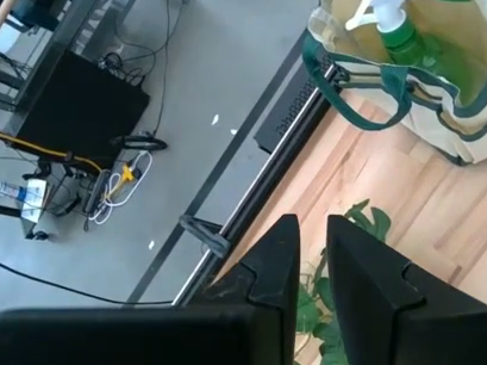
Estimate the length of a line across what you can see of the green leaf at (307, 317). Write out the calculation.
True size ≈ 3.2 cm
Endpoints: (307, 331), (309, 294)
Size in pixels = sqrt((309 - 307)^2 + (331 - 294)^2) = 37 px
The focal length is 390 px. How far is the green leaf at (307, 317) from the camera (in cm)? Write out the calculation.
Distance = focal length * true size / size in pixels = 390 * 3.2 / 37 = 33.7 cm
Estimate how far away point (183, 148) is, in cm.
206.7
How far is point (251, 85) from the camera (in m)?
1.92
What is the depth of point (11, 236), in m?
2.94
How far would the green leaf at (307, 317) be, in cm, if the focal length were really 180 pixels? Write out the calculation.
Distance = focal length * true size / size in pixels = 180 * 3.2 / 37 = 15.6 cm
